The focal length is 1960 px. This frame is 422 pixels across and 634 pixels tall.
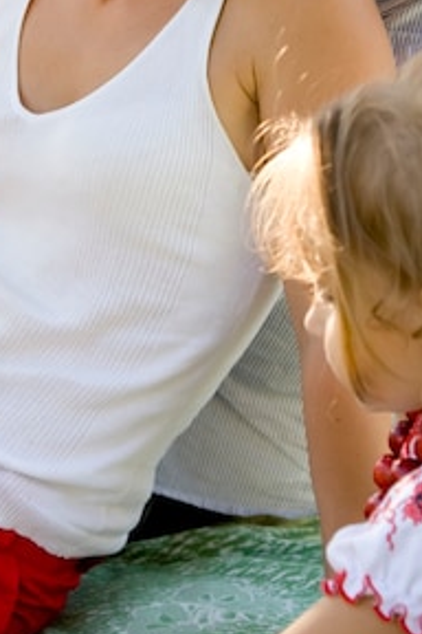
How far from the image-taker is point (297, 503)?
126 inches

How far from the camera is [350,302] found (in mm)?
1736

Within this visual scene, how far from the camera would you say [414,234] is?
5.50ft

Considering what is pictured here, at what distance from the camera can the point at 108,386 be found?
8.33ft

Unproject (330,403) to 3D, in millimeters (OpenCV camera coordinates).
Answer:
(147, 107, 2426)

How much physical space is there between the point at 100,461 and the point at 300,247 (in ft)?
2.83

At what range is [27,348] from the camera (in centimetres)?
258

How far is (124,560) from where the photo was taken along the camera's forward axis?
3.05 m

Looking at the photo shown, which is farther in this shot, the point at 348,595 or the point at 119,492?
the point at 119,492

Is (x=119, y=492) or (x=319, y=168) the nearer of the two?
(x=319, y=168)

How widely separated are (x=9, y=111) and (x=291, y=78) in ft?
1.29

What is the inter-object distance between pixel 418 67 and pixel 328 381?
2.46 ft

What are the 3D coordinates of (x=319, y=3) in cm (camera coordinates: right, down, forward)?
(13, -39, 242)

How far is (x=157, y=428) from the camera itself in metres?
2.61

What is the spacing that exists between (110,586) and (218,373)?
49 cm

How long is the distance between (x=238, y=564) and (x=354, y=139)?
54.9 inches

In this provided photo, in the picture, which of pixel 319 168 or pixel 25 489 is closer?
pixel 319 168

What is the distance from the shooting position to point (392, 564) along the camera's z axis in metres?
1.68

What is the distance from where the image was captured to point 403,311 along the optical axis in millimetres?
1720

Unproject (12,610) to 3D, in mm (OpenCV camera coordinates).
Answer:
(-260, 383, 2617)

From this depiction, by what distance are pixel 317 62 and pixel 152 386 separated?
1.56 feet
